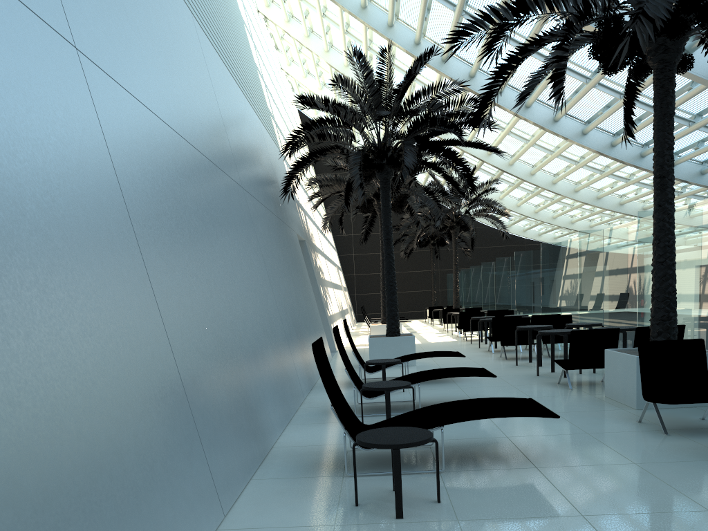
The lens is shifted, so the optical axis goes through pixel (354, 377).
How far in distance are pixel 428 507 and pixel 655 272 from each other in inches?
201

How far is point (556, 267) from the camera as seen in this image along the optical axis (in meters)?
15.3

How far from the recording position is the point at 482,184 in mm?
25234

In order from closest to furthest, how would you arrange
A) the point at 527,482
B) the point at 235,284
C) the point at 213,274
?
the point at 527,482 < the point at 213,274 < the point at 235,284

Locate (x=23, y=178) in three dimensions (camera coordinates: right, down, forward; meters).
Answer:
(-1.55, -0.93, 2.83)

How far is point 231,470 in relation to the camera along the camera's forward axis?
4.75 metres

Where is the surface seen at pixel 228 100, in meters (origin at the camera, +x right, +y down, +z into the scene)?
(-2.05, -4.52, 9.83)

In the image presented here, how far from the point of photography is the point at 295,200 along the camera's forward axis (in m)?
17.5

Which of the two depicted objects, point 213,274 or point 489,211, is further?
point 489,211

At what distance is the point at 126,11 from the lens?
5326mm

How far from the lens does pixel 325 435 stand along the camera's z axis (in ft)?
22.2

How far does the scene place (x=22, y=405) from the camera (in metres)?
2.36

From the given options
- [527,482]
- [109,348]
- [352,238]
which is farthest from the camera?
[352,238]

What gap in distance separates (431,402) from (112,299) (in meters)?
5.64

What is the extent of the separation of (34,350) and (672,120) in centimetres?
765

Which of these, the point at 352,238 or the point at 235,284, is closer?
the point at 235,284

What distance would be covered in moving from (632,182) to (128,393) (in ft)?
72.3

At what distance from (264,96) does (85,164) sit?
47.7 ft

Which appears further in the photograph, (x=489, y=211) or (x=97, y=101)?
(x=489, y=211)

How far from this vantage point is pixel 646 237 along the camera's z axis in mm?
9699

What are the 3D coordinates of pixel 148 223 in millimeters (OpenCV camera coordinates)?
(-1493, -1121, 4389)

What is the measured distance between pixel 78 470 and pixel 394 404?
20.0 ft

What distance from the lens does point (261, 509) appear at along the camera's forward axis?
4.45m
